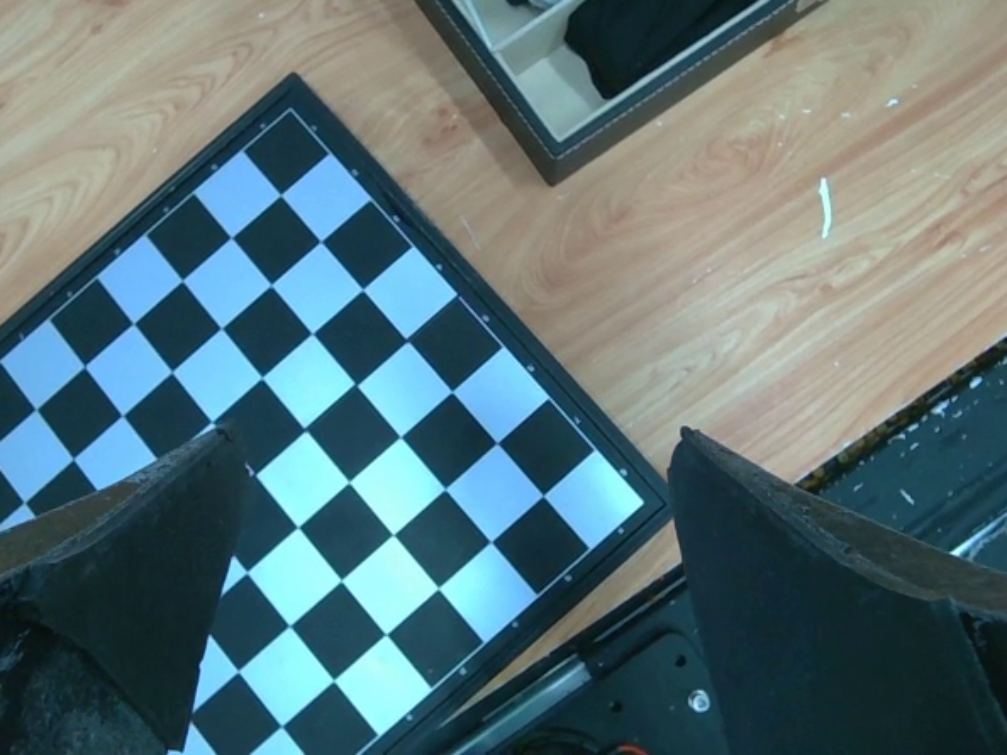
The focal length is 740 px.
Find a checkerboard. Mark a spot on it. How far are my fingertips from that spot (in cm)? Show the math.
Where the fingertips would meet: pixel (457, 440), depth ≈ 14.9 cm
Checkerboard: pixel (278, 314), depth ≈ 39.4 cm
Forward = object depth − fingertip depth = 39.4 − 14.9 = 24.5 cm
Right of the fingertips ≈ -9.8 cm
Down from the fingertips ≈ -3.9 cm
Distance = √(forward² + right² + down²) = √(24.5² + (-9.8)² + (-3.9)²) = 26.7 cm
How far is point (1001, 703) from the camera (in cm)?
5.9
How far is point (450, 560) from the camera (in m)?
0.37
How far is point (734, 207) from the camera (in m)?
0.40
